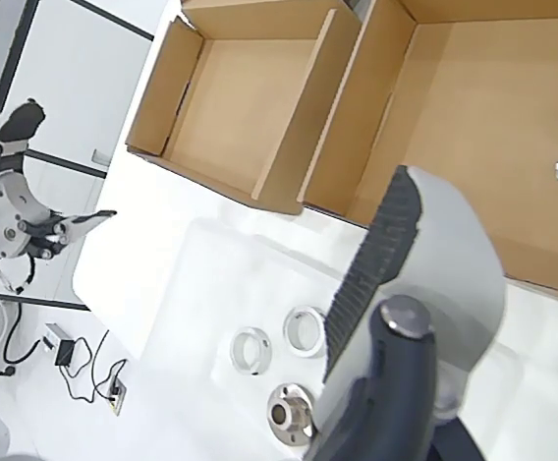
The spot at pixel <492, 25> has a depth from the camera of 43 cm.
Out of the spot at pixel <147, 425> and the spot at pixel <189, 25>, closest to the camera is the spot at pixel <189, 25>.
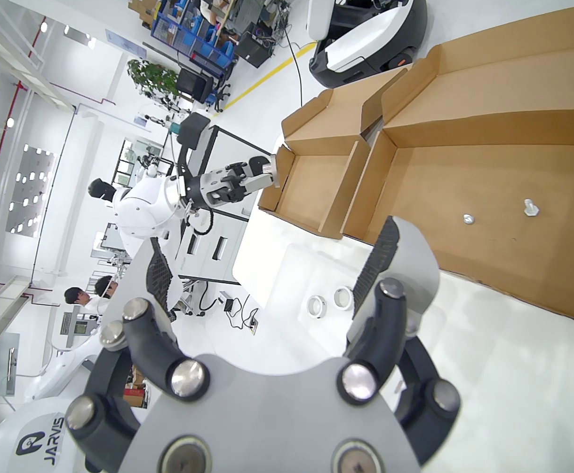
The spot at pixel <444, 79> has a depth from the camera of 43 cm.
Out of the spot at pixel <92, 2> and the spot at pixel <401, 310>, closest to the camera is the spot at pixel <401, 310>.
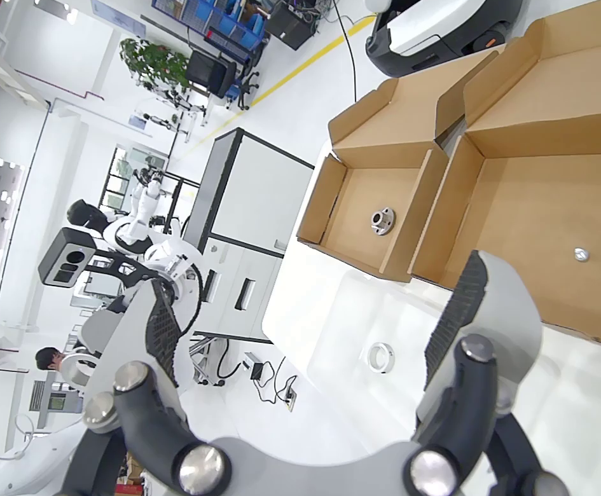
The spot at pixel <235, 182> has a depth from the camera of 104 cm.
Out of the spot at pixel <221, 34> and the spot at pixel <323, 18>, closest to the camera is the spot at pixel <323, 18>.
